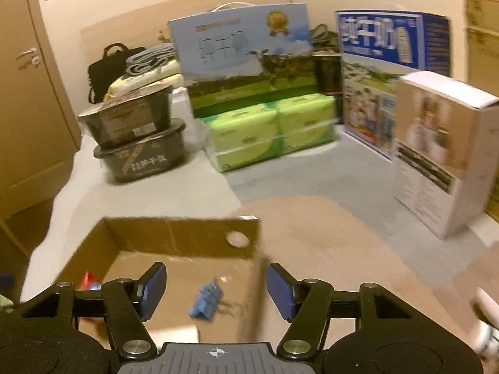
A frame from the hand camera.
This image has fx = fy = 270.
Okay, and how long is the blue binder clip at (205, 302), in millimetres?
45 mm
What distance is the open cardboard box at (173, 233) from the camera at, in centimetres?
33.0 cm
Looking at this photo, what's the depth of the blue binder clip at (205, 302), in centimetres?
26.9 cm
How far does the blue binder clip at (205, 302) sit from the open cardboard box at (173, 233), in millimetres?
98 mm
